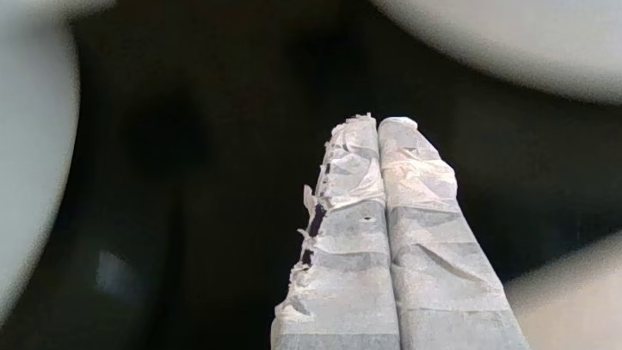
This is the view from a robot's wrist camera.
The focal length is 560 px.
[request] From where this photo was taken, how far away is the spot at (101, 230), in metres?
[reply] About 0.25 m
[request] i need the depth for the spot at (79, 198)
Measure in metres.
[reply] About 0.26 m
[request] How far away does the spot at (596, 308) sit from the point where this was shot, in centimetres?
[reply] About 21 cm
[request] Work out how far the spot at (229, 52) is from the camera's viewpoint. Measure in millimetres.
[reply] About 290 mm
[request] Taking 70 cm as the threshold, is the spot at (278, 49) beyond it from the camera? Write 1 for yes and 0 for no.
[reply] 0
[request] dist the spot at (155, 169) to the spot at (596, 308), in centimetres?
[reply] About 20 cm
